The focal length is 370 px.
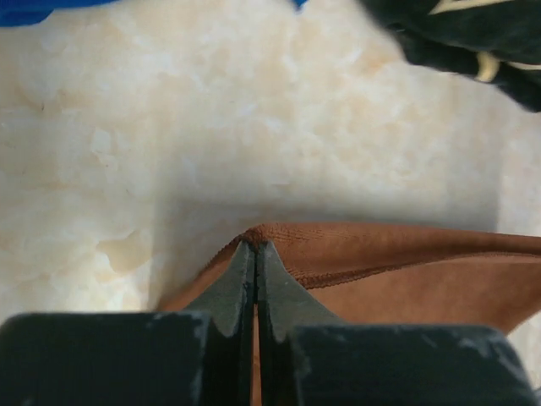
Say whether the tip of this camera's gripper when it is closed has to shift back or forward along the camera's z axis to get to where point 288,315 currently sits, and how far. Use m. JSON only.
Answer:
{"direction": "back", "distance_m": 0.072}

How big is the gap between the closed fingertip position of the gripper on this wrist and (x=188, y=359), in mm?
118

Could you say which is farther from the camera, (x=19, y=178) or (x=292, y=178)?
(x=292, y=178)

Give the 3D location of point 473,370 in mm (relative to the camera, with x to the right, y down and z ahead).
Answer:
(17, 14, 31)

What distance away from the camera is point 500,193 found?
564 mm

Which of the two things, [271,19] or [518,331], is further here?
[518,331]

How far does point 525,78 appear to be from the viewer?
0.531m

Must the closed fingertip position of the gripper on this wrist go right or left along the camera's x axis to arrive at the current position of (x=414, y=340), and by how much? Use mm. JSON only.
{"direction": "right", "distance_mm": 19}

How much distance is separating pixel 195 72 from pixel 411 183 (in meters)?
0.285

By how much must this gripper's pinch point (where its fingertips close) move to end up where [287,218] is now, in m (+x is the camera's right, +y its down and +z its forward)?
(0.021, -0.005, 0.189)

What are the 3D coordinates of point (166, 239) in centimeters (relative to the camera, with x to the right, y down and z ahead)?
(-7.9, 2.8, 27.4)

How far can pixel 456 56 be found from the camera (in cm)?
44.4

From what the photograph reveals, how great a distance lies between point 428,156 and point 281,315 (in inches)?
17.06

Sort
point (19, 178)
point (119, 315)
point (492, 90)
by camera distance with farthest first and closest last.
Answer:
point (492, 90) > point (19, 178) > point (119, 315)

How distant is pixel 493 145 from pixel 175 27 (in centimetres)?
48.6

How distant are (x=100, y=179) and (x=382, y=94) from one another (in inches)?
11.99

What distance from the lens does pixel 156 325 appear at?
33 mm

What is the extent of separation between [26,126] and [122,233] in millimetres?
91

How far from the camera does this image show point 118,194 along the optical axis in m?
0.253

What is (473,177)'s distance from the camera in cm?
51.8

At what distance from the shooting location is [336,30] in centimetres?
36.2

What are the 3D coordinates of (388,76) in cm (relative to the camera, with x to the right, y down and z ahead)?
(13.0, -14.0, 40.8)

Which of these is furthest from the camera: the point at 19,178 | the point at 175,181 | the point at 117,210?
the point at 175,181

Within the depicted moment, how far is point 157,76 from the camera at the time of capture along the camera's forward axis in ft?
0.870

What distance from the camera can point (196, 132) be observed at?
0.285 m

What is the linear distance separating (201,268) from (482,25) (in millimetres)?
362

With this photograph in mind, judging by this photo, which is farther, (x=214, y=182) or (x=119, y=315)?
(x=214, y=182)
